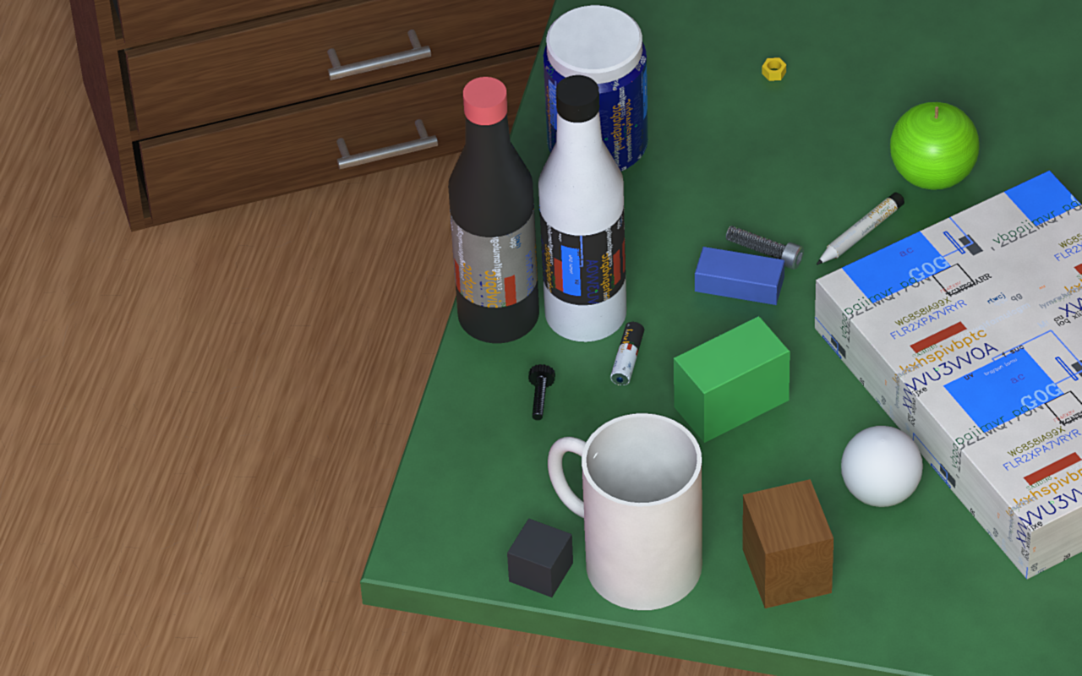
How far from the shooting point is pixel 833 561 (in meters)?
2.863

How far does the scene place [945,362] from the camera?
2907mm

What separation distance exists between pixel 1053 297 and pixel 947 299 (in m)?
0.076

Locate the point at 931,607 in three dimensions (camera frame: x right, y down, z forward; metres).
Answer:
(0.269, 0.186, 2.834)

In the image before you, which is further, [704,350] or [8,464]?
[8,464]

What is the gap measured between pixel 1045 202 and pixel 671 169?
29.1 cm

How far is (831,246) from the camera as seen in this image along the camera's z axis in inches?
119.73

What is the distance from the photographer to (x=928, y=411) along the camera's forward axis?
2.879 meters

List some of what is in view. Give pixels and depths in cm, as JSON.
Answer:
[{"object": "nut", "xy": [773, 65], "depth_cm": 317.6}, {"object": "mug", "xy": [637, 509], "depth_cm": 275.6}]

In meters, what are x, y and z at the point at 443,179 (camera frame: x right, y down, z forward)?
(-0.099, -0.160, 4.173)

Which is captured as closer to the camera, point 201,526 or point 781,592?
point 781,592

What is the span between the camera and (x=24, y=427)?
3978 millimetres

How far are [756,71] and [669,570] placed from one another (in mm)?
520

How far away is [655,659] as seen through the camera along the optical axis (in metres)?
3.771

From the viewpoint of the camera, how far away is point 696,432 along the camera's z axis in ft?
9.643

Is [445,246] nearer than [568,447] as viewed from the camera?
No

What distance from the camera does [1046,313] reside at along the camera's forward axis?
2.933 meters

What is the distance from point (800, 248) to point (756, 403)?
15.1 cm
